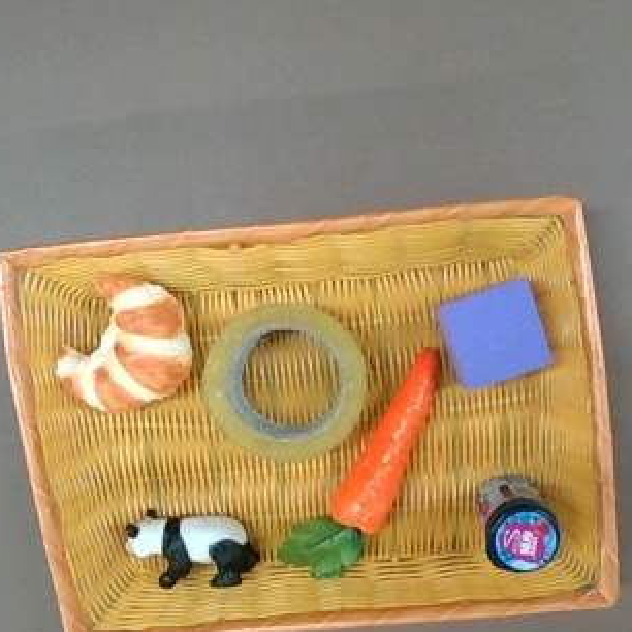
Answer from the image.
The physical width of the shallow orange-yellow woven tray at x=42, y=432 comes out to 27.9 centimeters.
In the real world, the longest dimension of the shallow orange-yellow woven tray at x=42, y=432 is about 39.7 centimeters.
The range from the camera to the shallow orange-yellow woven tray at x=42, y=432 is 55.9 centimeters.
